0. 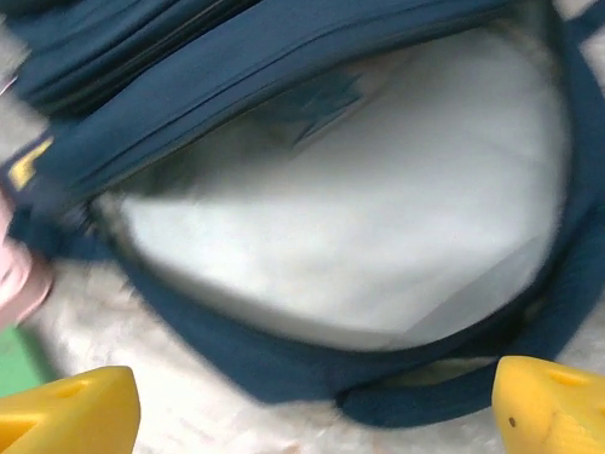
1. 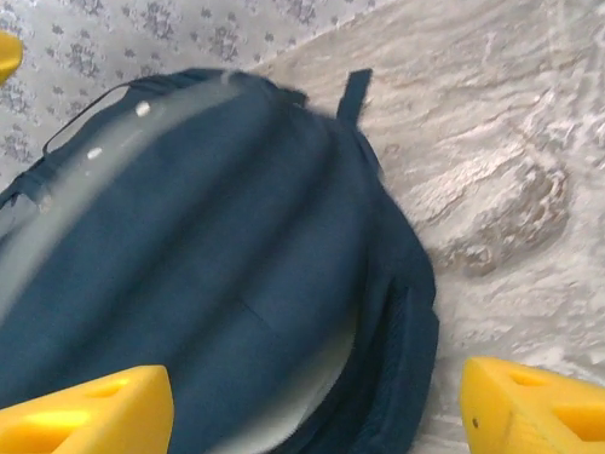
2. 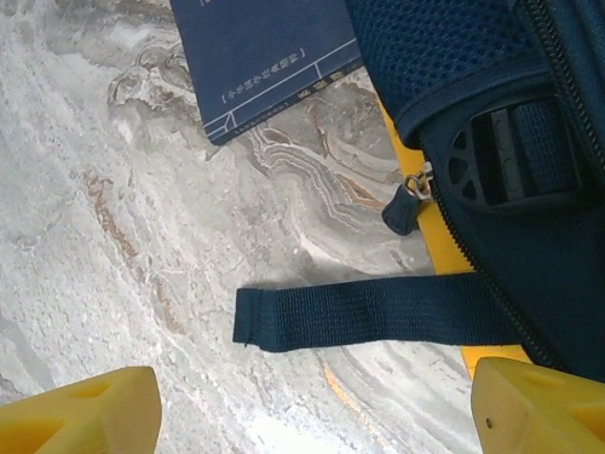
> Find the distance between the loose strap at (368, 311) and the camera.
19.2 cm
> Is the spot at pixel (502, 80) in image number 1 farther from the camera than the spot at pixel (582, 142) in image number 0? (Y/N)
Y
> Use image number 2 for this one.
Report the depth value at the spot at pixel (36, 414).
7.4 cm
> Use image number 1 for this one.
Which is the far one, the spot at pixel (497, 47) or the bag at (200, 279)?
The spot at pixel (497, 47)
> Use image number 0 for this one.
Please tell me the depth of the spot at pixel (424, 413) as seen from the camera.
21.4 cm
